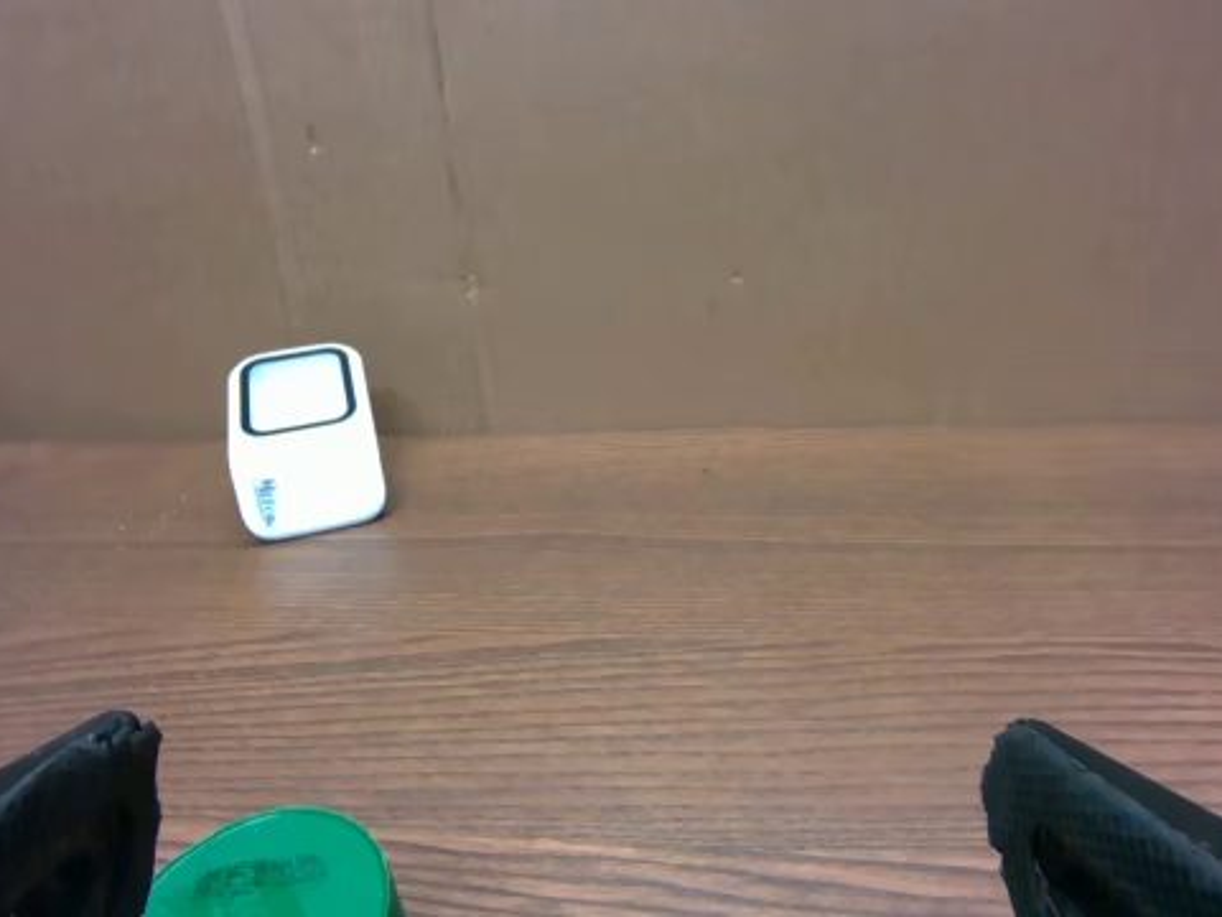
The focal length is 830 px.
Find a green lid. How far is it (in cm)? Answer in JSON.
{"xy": [291, 864], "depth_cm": 20.7}
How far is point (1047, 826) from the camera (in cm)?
8.3
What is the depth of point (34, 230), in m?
0.641
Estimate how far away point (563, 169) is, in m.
0.563
